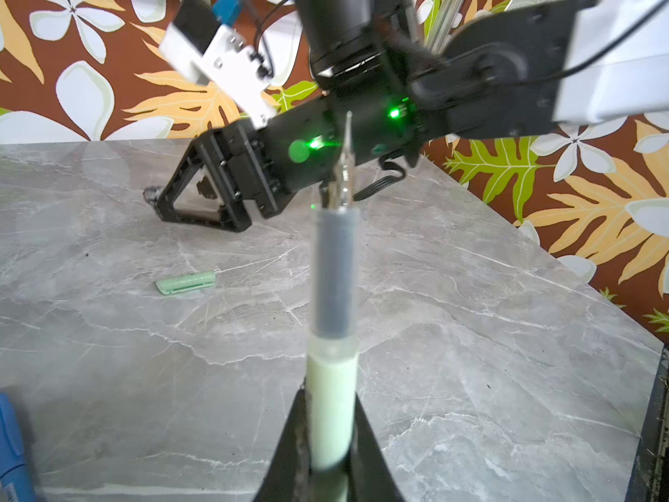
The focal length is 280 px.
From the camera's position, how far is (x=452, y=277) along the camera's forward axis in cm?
45.6

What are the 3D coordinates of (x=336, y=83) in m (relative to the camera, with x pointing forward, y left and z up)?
(0.196, -0.001, 0.109)

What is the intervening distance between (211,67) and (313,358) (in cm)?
21.3

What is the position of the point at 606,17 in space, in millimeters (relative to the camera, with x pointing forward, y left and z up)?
(132, -124, 100)

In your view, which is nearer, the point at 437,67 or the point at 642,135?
the point at 437,67

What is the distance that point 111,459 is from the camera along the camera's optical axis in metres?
0.199

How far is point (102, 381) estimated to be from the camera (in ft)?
0.744

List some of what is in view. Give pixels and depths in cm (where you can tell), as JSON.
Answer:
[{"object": "light green pen cap", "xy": [185, 283], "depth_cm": 29.8}, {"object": "grey-green pen", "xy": [333, 278]}]

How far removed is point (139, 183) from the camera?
38.6 cm

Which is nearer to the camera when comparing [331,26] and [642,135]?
[331,26]

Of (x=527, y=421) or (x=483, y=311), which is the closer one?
(x=527, y=421)

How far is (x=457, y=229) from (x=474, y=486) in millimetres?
394

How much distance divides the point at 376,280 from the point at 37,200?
1.411 feet

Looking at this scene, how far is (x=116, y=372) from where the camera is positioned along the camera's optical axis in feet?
0.768

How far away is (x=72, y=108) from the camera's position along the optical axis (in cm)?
38.5

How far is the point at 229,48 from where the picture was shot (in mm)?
198

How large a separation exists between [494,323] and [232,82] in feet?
1.396

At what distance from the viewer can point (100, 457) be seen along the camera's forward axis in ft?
0.651
